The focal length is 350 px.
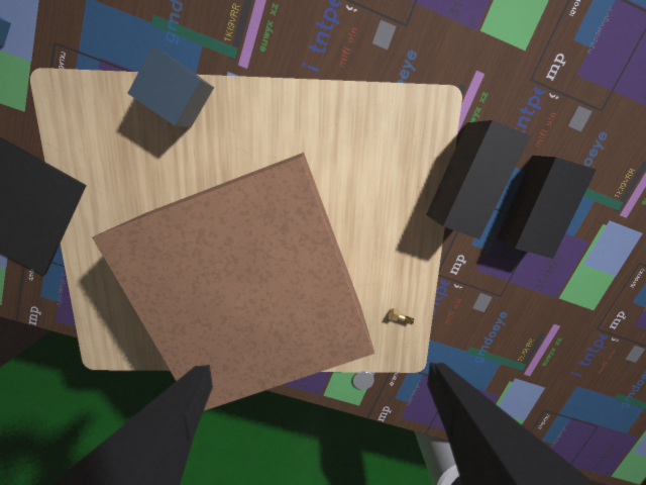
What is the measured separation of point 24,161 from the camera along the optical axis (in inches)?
13.06

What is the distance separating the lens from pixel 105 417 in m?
0.703

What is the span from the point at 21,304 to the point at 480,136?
19.39 inches

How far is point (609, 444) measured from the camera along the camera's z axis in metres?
0.460

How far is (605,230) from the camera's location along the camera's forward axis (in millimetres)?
375

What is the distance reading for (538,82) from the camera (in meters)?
0.331

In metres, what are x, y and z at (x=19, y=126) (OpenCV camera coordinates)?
(-0.283, -0.108, 0.328)

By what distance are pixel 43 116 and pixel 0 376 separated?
669 millimetres

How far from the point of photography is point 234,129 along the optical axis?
0.334 m

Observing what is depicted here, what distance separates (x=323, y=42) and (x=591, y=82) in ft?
0.841

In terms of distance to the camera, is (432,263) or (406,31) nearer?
(406,31)

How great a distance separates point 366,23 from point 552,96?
0.190 m

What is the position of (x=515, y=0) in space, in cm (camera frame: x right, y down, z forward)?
(17.0, -21.4, 31.1)

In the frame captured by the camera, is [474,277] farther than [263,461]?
No

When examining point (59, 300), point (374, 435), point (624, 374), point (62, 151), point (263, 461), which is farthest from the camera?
point (374, 435)

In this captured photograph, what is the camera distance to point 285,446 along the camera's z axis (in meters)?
0.791

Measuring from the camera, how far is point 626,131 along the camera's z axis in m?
0.347
